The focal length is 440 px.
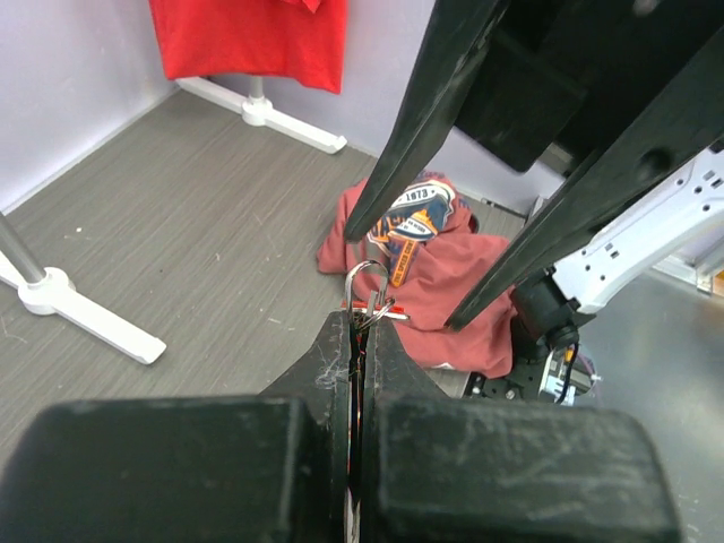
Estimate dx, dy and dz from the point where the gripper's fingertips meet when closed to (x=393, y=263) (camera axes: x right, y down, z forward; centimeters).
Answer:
(4.4, -3.1, 45.6)

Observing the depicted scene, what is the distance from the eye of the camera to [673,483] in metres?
0.537

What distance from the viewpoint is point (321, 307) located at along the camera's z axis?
622mm

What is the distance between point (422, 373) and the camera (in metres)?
0.095

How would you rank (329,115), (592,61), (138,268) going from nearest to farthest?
1. (592,61)
2. (138,268)
3. (329,115)

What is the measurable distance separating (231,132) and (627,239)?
26.09 inches

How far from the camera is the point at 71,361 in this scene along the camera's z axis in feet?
1.760

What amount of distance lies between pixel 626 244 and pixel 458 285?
0.699ft

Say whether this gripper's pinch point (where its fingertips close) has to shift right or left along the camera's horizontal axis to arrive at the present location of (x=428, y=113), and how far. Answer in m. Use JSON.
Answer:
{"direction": "right", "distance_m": 0.024}

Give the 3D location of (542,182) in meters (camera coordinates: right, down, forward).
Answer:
(0.309, -0.156, 0.756)

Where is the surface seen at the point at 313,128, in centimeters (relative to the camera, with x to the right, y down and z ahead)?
(-9.0, -26.8, 81.7)

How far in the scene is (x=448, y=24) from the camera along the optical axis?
134mm

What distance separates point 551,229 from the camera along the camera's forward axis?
0.139 meters

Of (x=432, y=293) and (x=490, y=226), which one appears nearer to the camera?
(x=432, y=293)

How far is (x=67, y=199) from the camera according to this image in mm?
678

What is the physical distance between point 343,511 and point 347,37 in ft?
2.565

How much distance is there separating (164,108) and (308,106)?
0.884ft

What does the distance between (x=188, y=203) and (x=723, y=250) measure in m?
0.860

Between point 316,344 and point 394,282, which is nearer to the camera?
point 316,344

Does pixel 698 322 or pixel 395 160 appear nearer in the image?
pixel 395 160

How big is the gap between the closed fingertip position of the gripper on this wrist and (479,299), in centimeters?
4.3

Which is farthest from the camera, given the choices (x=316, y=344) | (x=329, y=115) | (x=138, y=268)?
(x=329, y=115)

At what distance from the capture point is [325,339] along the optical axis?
0.382 ft

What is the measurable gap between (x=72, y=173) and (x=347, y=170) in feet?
1.478

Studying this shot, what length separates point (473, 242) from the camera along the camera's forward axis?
0.639 meters

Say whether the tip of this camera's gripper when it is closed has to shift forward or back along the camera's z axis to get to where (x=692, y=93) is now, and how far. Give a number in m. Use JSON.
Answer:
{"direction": "back", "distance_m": 0.036}

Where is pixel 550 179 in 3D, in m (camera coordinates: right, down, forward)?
(0.318, -0.159, 0.746)
